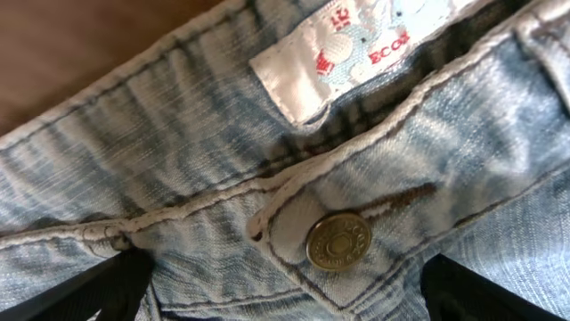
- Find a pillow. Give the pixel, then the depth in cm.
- The camera can't see the pillow from here.
- Find the waistband. Give the pixel, then the depth in cm.
- (223, 191), 8 cm
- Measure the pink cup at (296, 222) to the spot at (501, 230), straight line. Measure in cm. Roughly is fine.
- This photo doesn't show any pink cup.
